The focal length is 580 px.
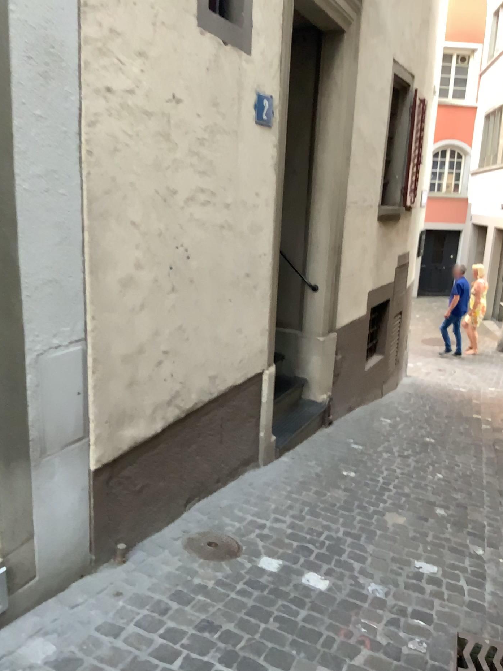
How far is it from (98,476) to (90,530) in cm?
22

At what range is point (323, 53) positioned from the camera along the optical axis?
15.1ft

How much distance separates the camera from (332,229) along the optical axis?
481 cm

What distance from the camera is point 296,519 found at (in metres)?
3.08

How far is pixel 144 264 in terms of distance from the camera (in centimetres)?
247

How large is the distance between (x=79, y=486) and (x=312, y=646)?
1062mm

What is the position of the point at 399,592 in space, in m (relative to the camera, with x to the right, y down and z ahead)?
(0.65, 1.12, 2.54)

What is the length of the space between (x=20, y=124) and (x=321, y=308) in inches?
138

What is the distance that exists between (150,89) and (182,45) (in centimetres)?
32

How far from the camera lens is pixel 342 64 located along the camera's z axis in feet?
14.8

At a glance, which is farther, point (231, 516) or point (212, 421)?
point (212, 421)

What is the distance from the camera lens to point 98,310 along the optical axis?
226 centimetres

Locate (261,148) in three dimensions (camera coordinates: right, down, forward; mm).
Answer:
(57, -1078, 3324)

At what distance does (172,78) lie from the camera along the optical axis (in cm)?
243

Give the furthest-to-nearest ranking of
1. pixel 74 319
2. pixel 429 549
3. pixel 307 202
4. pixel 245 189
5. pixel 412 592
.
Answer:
pixel 307 202 → pixel 245 189 → pixel 429 549 → pixel 412 592 → pixel 74 319

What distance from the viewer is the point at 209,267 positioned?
2982mm

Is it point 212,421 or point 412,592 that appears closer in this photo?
point 412,592

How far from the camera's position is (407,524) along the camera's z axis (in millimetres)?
3210

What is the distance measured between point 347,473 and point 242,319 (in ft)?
4.22

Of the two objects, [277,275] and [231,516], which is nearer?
[231,516]

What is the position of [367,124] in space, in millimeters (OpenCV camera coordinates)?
(972, -1779, 4850)

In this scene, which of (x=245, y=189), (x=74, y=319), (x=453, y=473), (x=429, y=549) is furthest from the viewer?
(x=453, y=473)

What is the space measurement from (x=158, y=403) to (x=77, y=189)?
1094 millimetres
